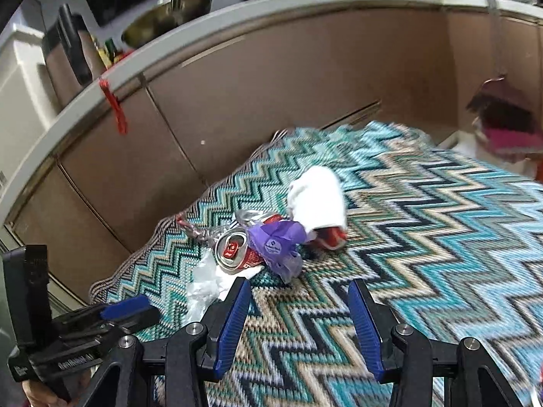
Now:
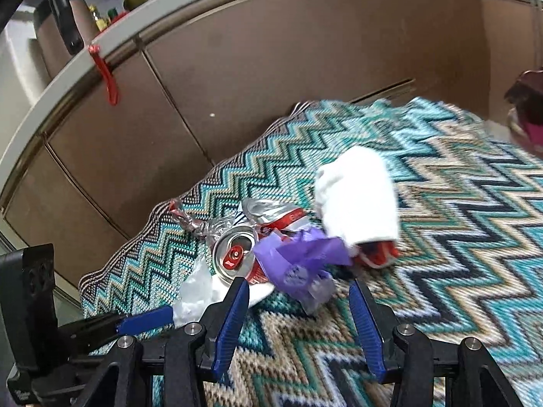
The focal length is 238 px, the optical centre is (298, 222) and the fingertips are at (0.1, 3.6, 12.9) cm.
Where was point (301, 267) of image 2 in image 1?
[276, 241]
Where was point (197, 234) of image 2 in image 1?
[200, 239]
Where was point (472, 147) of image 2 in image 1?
[413, 158]
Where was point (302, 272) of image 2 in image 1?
[277, 245]
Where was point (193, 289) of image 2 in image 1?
[202, 273]
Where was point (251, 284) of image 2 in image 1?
[245, 269]
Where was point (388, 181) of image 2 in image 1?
[337, 188]
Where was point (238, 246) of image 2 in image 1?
[234, 242]
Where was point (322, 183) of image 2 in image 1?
[292, 193]
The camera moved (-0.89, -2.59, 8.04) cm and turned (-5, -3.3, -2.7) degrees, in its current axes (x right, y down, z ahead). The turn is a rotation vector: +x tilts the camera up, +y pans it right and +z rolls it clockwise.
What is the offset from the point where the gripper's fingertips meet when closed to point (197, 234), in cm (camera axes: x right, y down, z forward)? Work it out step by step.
In image 1: (200, 239)
Lens distortion: small
Corrected for the turn = (200, 239) rotated by (5, 3.3, 2.7) degrees = (216, 214)
Parallax in y = 214 − 234 = -20 px
Pixels from centre = 214 − 222 = -8 px
Depth = (focal length × move down − pixels from centre × move ahead) ÷ parallax = (238 × (-2.59) − (-8) × 8.04) ÷ (-20) = (-616.42 − (-64.32)) ÷ (-20) = -552.1 ÷ (-20) = 27.6 cm
Right of the camera ≈ -12.5 cm
Down from the camera ≈ 1.5 cm
From the fingertips = (right, down, depth) − fingertips = (-12.5, 1.5, 27.6) − (0.1, 3.6, 12.9) = (-12.6, -2.1, 14.7) cm
Between the fingers? no
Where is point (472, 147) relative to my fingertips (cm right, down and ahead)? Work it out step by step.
In image 1: (413, 158)
Lens distortion: too large to triangulate
Estimated depth ≈ 20.8 cm
Right of the camera ≈ 19.8 cm
Down from the camera ≈ -8.6 cm
From the fingertips = (right, down, depth) − fingertips = (19.8, -8.6, 20.8) − (0.1, 3.6, 12.9) = (19.7, -12.2, 7.9) cm
Between the fingers? no
